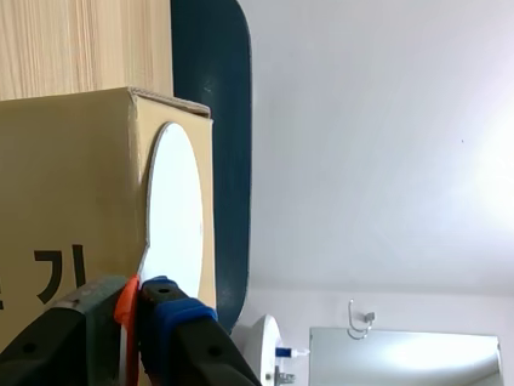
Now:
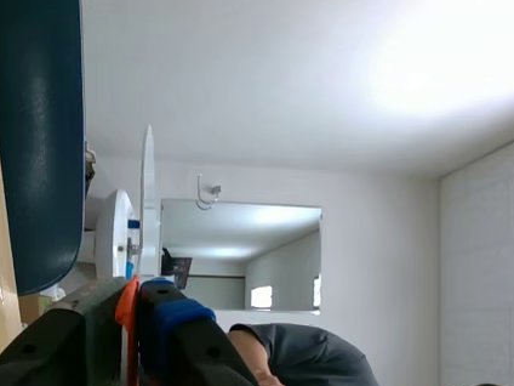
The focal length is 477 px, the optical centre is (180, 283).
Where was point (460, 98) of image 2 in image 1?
out of view
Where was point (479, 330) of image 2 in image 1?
out of view
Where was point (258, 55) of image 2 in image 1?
[410, 173]
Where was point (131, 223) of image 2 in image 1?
[279, 352]
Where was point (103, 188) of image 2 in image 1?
[251, 317]
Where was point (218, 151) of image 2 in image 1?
[371, 277]
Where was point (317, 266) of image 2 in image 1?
out of view
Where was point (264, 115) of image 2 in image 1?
[420, 236]
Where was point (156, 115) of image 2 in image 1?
[306, 243]
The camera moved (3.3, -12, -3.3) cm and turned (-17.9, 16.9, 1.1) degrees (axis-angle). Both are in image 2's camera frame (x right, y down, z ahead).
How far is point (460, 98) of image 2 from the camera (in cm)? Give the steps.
Match in image 1: out of view, so can't triangulate
Depth by eye: about 184.7 cm
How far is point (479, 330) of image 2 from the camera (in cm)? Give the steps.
Match in image 1: out of view, so can't triangulate
Depth by eye: about 234.7 cm
